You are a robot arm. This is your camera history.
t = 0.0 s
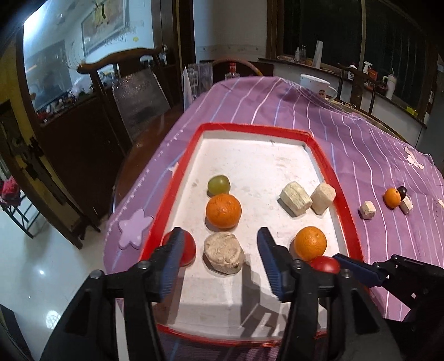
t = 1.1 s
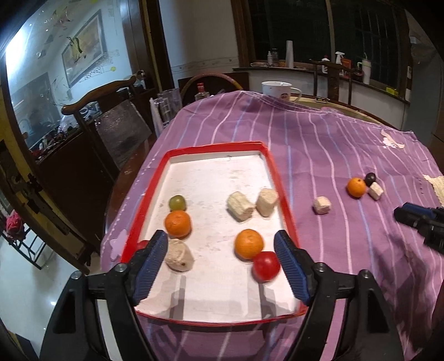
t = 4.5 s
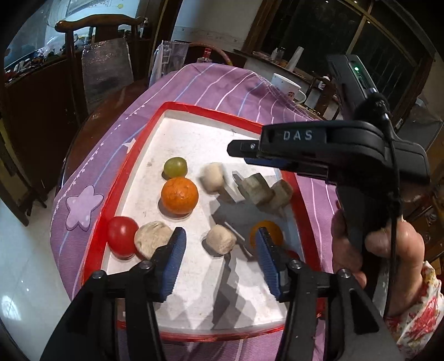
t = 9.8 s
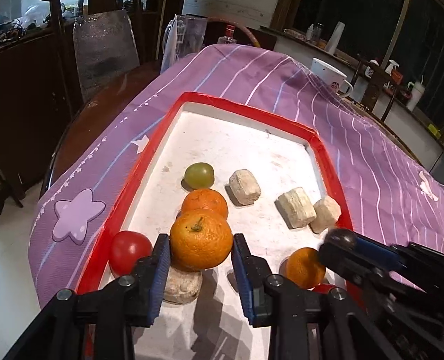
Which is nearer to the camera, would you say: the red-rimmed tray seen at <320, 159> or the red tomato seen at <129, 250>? The red tomato, it seems.
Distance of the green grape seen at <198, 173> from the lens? That's 18 cm.
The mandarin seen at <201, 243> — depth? Approximately 10 cm.
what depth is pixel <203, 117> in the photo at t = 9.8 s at 29 cm.
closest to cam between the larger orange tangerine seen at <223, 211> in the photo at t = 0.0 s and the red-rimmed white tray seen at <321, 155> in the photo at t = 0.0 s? The larger orange tangerine, by the look of it.
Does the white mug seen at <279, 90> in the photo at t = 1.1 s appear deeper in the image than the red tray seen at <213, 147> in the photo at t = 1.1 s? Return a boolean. True
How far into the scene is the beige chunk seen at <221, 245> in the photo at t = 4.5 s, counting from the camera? It's 14 cm away.
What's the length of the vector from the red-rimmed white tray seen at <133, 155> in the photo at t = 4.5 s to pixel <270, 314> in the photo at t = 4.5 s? They're about 22 cm apart.
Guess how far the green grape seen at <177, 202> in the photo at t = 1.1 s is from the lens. I'd estimate 24 cm.
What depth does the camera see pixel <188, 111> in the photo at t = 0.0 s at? That's 35 cm.
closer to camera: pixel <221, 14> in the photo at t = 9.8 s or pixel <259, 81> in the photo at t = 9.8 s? Pixel <259, 81> in the photo at t = 9.8 s, it seems.
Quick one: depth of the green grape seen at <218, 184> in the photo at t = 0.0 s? Roughly 20 cm from the viewpoint.
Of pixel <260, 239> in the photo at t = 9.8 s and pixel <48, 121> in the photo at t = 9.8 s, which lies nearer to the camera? Pixel <260, 239> in the photo at t = 9.8 s is nearer the lens.
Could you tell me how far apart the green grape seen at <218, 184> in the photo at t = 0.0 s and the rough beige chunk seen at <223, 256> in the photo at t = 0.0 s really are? Somewhere around 9 cm.
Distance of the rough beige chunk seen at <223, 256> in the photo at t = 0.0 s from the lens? Around 13 cm.
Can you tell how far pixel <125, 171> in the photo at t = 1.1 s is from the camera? Roughly 42 cm.
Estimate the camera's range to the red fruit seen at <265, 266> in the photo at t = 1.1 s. The camera is 15 cm from the red fruit seen at <265, 266> in the photo at t = 1.1 s.
